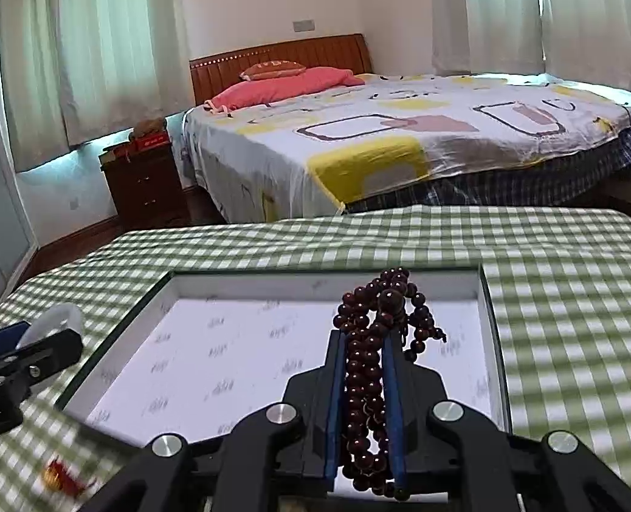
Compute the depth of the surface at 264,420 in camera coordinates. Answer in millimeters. About 77 mm.
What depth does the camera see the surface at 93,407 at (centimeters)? About 27.2 cm.
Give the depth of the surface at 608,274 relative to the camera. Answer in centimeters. About 29.6 cm.
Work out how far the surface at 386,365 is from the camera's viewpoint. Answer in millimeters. About 103 mm.
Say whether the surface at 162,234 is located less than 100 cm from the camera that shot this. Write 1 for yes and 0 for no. 1
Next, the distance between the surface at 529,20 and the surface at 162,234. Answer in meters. About 1.747 m.
